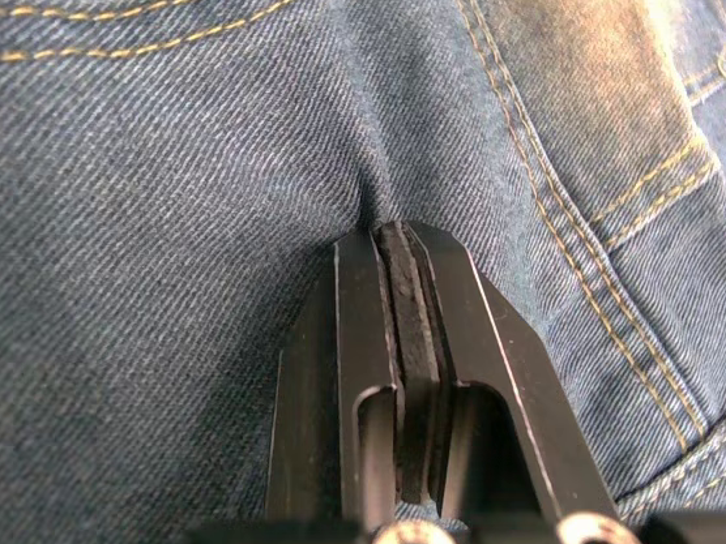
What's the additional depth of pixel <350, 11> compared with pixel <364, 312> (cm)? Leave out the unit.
2.9
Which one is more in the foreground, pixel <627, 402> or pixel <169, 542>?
pixel <169, 542>
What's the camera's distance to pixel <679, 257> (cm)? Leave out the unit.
11.9
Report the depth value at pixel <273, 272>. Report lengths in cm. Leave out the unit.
8.7
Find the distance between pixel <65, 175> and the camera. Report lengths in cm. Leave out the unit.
6.9
